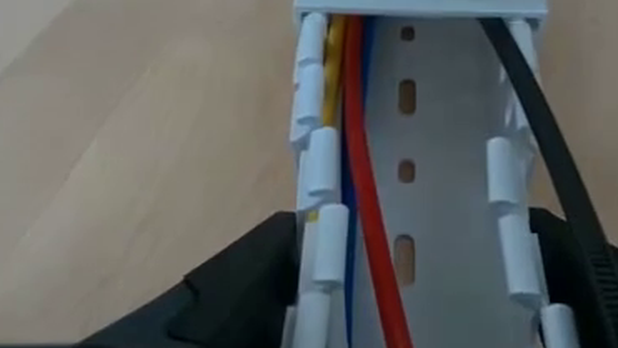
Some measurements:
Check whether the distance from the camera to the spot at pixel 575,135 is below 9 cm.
nope
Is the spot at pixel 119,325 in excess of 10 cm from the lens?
nope
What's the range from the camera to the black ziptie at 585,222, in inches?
3.2 in
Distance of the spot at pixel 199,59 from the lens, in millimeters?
165 mm
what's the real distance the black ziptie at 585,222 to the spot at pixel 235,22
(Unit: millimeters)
126 mm
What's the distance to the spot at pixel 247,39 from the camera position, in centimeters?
16.8 cm
